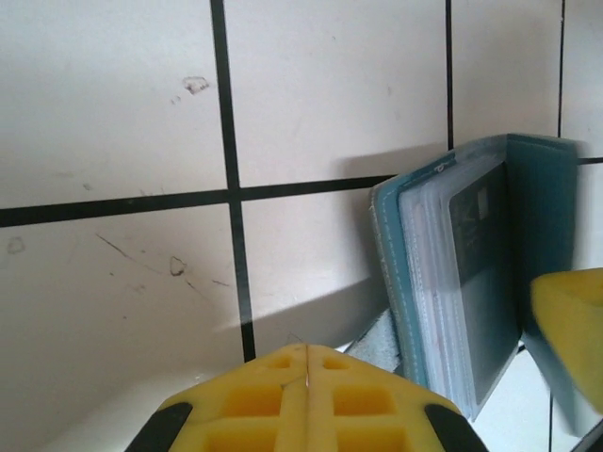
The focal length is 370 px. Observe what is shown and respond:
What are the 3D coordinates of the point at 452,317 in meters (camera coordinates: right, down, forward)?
(0.052, 0.031, 0.127)

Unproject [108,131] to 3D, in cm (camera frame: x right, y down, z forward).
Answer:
(-4.5, -2.3, 8.8)

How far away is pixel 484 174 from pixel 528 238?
3.7cm

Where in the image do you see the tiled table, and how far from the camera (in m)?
(114, 113), 0.088 m

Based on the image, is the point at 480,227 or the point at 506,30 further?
the point at 506,30

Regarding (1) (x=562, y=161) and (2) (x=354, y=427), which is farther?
(1) (x=562, y=161)

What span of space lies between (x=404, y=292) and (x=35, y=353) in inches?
3.93

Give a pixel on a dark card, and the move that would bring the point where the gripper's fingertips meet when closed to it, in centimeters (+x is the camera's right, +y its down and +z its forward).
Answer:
[480, 273], offset (6.6, -1.7, 4.5)

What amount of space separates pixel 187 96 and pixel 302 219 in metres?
0.05

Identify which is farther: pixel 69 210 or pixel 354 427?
pixel 69 210

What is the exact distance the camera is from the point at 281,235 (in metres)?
0.12

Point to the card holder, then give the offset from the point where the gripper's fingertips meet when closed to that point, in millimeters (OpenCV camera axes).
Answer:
[443, 283], offset (46, -16, 29)

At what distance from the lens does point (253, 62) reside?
0.348ft

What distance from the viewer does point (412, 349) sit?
12.3 cm

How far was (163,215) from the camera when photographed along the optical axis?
96 millimetres

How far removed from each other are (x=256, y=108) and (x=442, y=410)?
8.8cm

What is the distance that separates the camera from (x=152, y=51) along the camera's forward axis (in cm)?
9.1

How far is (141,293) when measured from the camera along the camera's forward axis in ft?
0.31

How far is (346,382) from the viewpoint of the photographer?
7.1cm

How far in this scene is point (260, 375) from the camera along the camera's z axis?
74 millimetres
